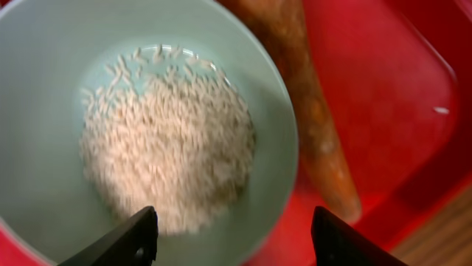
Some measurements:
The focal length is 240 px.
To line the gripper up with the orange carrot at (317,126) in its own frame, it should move 0.04 m right and 0.03 m up.
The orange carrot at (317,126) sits 0.05 m from the gripper's fingertips.
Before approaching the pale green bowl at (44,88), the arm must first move 0.08 m left and 0.05 m up.
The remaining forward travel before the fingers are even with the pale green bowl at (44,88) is 0.03 m.
